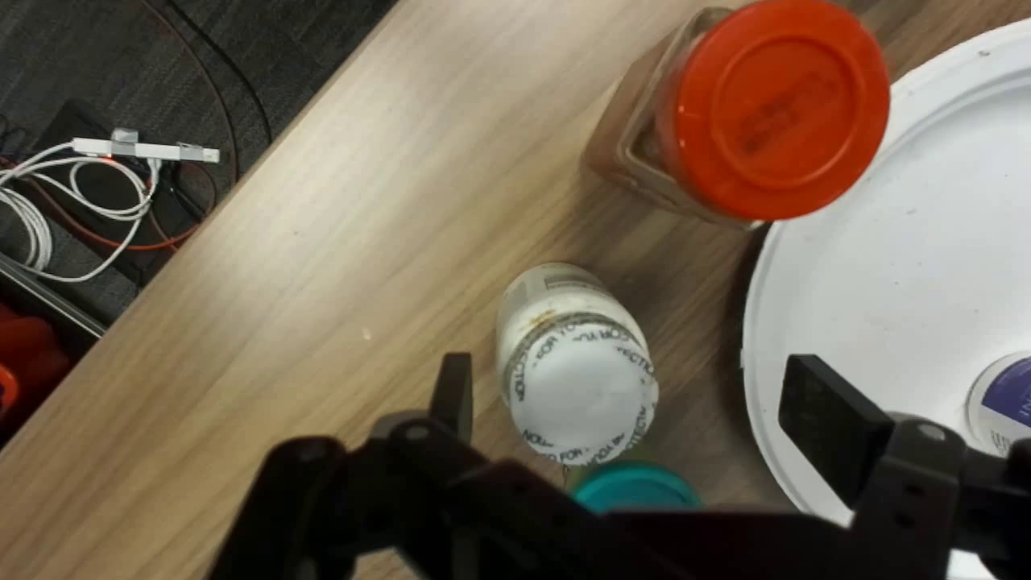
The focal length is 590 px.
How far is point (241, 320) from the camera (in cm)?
23.5
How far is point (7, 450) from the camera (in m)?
0.245
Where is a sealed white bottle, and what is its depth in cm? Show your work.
Position in the image: (581, 391)
Opposite edges: (499, 381), (648, 344)
Size in the image = sqrt((648 - 499)**2 + (381 - 344)**2) = 154 px
Physical size ~ 4.1 cm
Distance = focal length * physical size / size in the image = 590 * 4.1 / 154 = 15.7 cm
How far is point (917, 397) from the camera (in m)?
0.246
